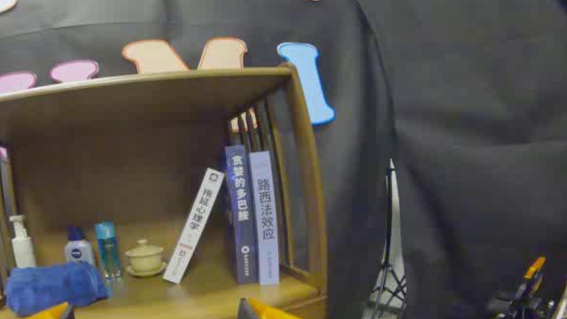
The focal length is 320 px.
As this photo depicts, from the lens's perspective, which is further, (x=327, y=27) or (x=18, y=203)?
(x=327, y=27)

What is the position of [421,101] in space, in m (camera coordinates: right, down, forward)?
(0.566, -0.256, 1.141)

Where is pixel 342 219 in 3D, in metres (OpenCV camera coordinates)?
(0.207, 0.219, 1.037)

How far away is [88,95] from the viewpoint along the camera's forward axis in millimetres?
375

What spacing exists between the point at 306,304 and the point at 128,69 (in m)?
0.749

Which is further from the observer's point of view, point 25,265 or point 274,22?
point 274,22

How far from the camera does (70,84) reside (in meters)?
0.335

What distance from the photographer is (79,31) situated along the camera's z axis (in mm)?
677

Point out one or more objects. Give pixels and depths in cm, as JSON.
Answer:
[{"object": "small white-and-blue bottle", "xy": [79, 247], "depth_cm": 52.9}, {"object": "white book", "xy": [194, 224], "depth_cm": 54.3}, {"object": "white pump bottle", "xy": [22, 242], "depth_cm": 44.2}, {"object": "rolled blue towel", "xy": [54, 287], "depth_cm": 35.4}, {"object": "cream lidded cup", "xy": [145, 257], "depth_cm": 55.1}]

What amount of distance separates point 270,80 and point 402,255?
103.3 cm

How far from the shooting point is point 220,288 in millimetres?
505

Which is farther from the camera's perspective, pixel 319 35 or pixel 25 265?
pixel 319 35

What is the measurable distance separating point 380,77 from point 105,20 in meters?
1.024

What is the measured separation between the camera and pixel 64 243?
0.558m

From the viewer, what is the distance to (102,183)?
0.625 metres

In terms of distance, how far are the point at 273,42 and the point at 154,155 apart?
60.0 centimetres

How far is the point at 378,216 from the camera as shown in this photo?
116.3 cm

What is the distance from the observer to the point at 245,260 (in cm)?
51.9
